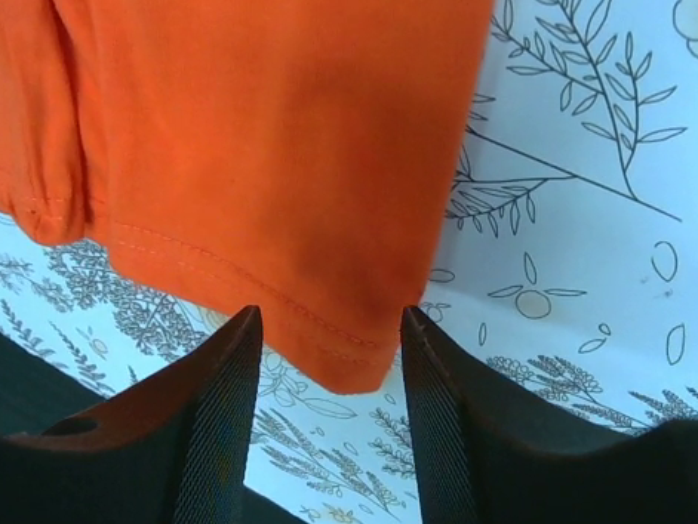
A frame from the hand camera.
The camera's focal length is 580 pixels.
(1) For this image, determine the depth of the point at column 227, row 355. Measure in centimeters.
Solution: The point at column 227, row 355 sits about 10.6 centimeters away.
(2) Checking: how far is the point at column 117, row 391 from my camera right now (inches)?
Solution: Its depth is about 10.6 inches.
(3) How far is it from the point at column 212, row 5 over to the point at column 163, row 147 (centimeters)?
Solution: Looks like 4.4 centimeters.
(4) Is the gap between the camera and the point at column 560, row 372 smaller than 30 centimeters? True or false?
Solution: True
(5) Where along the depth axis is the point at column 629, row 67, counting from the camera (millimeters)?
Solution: 115 millimeters, roughly.
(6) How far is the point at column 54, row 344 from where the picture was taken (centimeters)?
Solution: About 26.9 centimeters.
